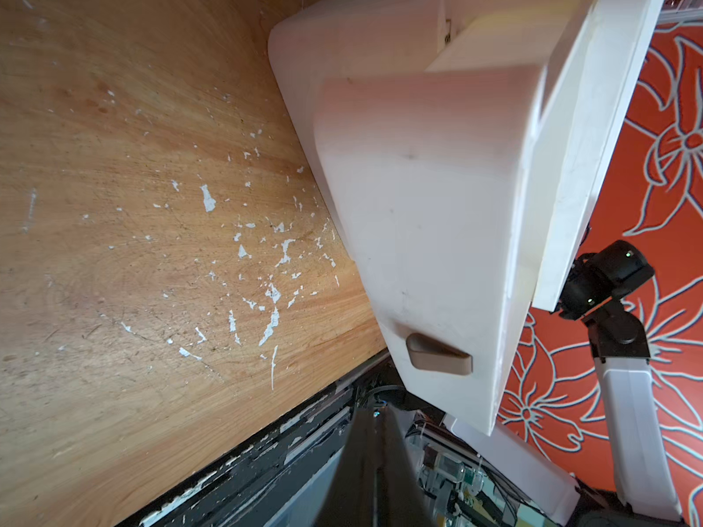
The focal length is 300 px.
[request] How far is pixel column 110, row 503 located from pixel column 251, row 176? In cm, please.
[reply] 25.0 cm
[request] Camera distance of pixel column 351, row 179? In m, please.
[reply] 0.112 m
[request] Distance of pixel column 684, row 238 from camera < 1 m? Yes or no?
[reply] Yes
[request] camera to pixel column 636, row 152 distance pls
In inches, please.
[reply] 23.0 in
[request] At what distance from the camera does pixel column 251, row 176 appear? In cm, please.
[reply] 26.5 cm
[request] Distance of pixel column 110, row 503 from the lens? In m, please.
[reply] 0.227 m
